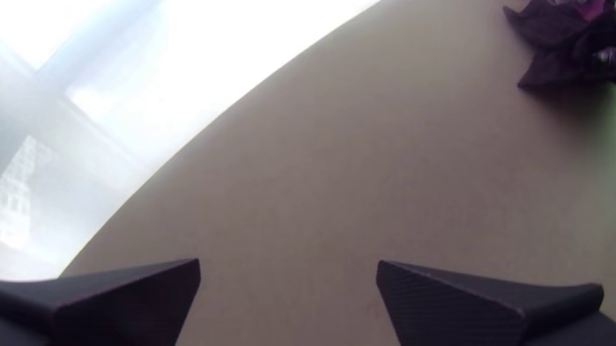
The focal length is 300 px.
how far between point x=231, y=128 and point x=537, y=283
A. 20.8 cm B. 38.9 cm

B

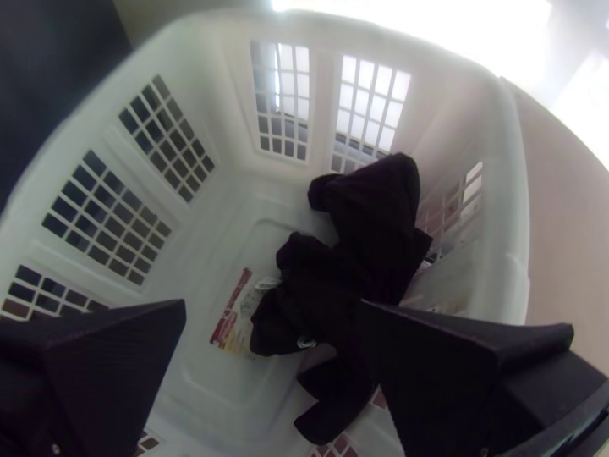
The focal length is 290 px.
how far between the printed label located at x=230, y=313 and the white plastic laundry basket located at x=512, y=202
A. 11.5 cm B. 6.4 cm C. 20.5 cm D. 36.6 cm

D

